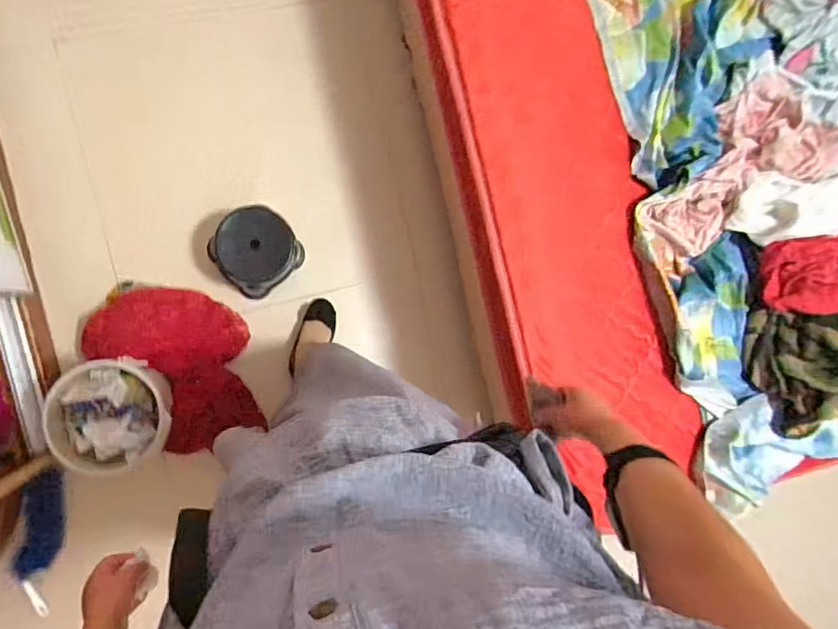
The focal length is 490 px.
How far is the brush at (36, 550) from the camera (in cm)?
123.8
